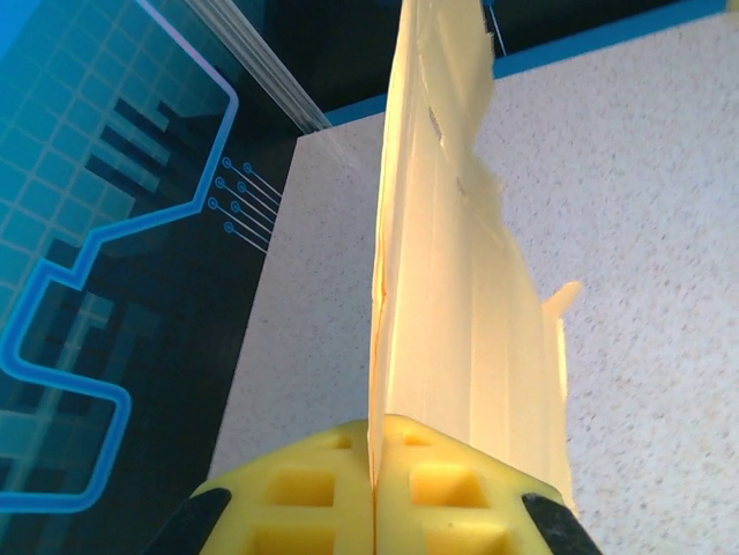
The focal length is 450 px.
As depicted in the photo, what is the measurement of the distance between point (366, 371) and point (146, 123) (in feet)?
1.398

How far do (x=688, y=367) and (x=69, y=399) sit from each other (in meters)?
0.610

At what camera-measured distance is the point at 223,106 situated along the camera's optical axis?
68.8 centimetres

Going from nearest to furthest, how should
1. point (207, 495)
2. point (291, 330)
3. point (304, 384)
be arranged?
point (207, 495)
point (304, 384)
point (291, 330)

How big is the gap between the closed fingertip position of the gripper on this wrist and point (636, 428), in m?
0.397

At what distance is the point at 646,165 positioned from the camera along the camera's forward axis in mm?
491

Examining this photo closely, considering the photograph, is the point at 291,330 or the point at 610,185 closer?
the point at 610,185

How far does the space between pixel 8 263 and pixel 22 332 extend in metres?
0.070

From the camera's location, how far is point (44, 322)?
46.0 cm

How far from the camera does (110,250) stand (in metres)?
0.525

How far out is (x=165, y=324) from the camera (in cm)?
57.7

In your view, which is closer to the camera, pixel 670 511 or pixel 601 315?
pixel 670 511

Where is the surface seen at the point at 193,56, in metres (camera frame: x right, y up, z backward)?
(-0.255, 0.319, -0.644)

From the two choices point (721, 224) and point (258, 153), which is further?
point (258, 153)

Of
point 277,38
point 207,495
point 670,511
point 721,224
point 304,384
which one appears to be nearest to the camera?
point 207,495

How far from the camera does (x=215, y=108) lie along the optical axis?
0.674 m

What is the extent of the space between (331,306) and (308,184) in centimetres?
24.8

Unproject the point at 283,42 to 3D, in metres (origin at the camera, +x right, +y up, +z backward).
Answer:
(-0.139, 0.377, -0.719)

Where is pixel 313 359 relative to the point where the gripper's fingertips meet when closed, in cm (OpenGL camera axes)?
(-7.7, -7.6, -51.2)

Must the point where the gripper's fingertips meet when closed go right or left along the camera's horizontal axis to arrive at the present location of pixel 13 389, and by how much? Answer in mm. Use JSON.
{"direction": "left", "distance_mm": 348}

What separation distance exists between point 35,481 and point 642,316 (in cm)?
61.8

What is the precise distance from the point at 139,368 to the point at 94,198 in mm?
207

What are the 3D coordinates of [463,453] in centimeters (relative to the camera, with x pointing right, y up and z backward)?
(1.5, -2.9, -7.3)

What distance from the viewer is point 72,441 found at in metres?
0.472

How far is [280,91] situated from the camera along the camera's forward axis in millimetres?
779

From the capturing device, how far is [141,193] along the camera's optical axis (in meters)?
0.563

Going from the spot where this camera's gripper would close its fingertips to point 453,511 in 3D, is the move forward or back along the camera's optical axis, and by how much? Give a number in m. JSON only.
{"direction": "back", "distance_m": 0.035}
